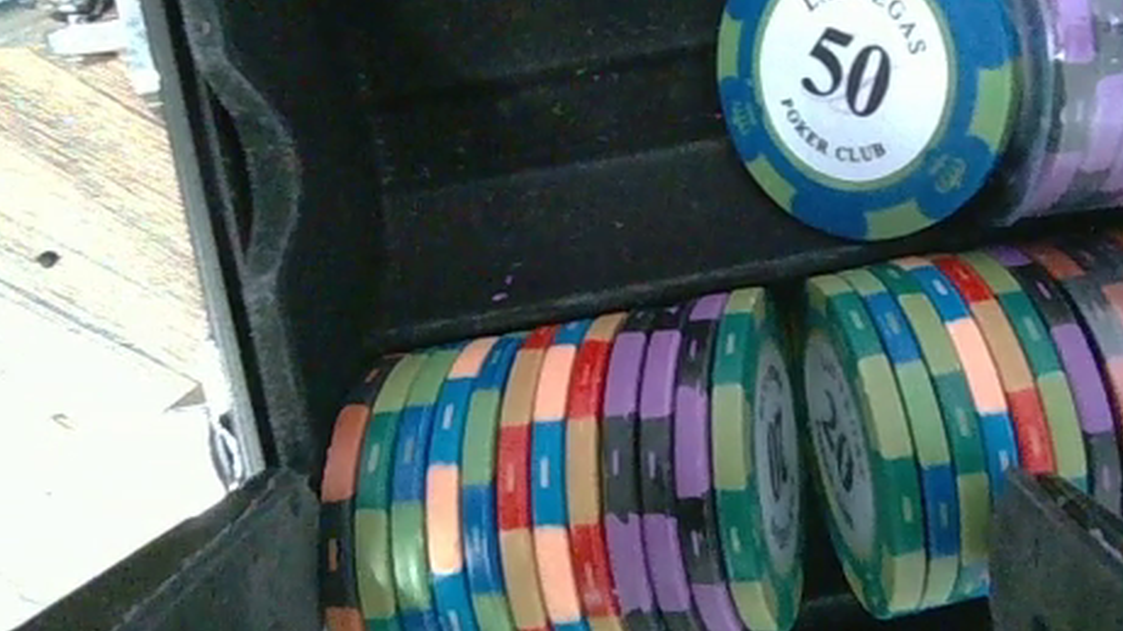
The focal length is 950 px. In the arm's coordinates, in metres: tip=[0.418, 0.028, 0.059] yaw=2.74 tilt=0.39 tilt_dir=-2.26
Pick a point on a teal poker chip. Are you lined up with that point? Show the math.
Teal poker chip: at (868, 40)
Where the gripper would land: (659, 530)
Offset right in the image ≈ 0.026 m
Offset up in the image ≈ 0.050 m
Image right, in the arm's axes = (cos(yaw), sin(yaw)) = (cos(2.74), sin(2.74)) = (-0.920, 0.391)
Image up, in the arm's axes = (-sin(yaw), cos(yaw)) = (-0.391, -0.920)
Move = offset right × image right + offset up × image up = 0.026 × (-0.920, 0.391) + 0.050 × (-0.391, -0.920) = (-0.043, -0.036) m
New position = tip + move = (0.418, 0.028) + (-0.043, -0.036) = (0.375, -0.008) m
Distance to move = √((-0.043)² + (-0.036)²) = 0.056 m
Lined up (within 0.02 m)? 0.056 ≥ 0.02, so no
